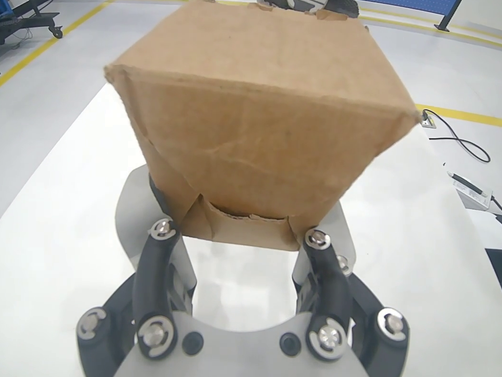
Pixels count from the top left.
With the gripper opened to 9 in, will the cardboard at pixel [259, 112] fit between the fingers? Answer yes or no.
Yes

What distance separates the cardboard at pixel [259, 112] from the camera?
It's about 5.8 cm away.

